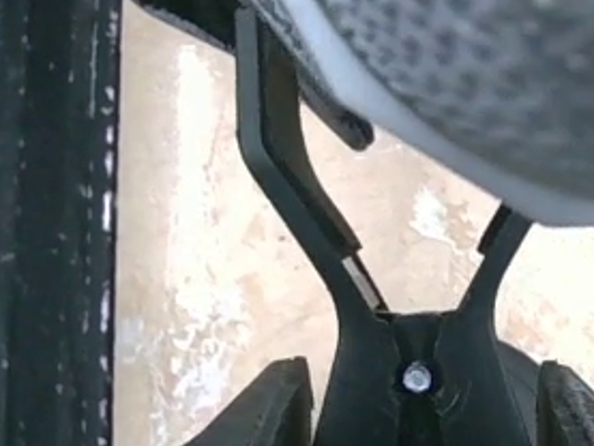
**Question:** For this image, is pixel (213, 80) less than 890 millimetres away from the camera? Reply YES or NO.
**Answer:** YES

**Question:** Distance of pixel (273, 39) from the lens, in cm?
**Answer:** The depth is 16.6 centimetres.

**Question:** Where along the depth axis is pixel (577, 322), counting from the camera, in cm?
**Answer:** Somewhere near 37.9 centimetres.

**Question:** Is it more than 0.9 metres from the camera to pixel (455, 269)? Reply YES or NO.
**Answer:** NO

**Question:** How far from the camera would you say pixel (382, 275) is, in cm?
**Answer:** The depth is 40.3 centimetres.

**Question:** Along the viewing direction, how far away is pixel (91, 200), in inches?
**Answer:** Close to 17.2 inches.

